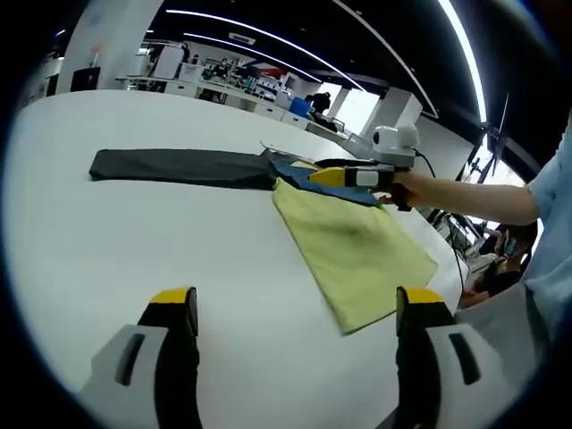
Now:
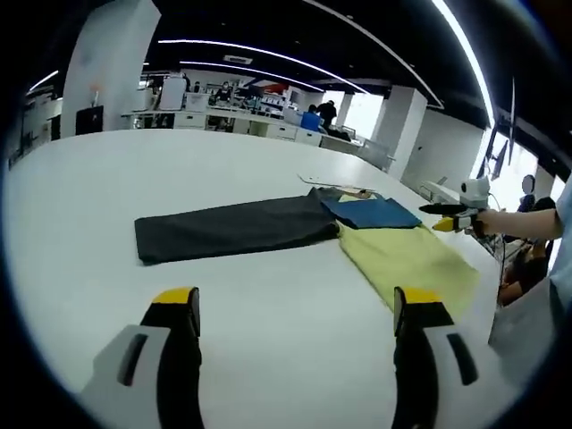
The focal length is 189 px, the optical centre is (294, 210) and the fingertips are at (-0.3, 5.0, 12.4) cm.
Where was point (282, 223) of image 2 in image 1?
[223, 168]
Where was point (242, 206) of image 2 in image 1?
[194, 151]
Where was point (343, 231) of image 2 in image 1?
[278, 184]
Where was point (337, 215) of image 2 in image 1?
[281, 173]
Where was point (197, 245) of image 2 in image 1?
[144, 171]
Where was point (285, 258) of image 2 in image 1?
[218, 198]
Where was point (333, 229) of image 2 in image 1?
[269, 180]
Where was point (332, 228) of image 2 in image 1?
[268, 179]
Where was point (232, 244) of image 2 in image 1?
[171, 174]
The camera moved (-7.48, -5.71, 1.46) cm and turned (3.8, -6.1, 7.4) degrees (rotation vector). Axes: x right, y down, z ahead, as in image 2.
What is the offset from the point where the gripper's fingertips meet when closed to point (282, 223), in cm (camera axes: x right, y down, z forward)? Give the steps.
Match in image 1: (223, 168)
Lens distortion: too large to triangulate
Depth: about 29.9 cm
Right of the camera = (x - centre x) * depth / focal length = (282 - 294) * 29.9 / 189 = -1.9 cm
Down from the camera = (y - centre y) * depth / focal length = (223 - 210) * 29.9 / 189 = 2.1 cm
Offset = (right, down, depth) - fingertips = (-1.9, 2.1, 29.9) - (-0.3, 5.0, 12.4) = (-1.6, -2.9, 17.5) cm
If I closed now, would that point be between the fingertips? no
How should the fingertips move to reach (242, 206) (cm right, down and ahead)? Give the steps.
Match in image 1: (194, 151)
Lens distortion: too large to triangulate
Depth: about 31.4 cm
Right of the camera: about -8.9 cm
Down from the camera: about -0.8 cm
Offset = (right, down, depth) - fingertips = (-8.9, -0.8, 31.4) - (-0.3, 5.0, 12.4) = (-8.6, -5.8, 19.0) cm
If I closed now, would that point be between the fingertips? no
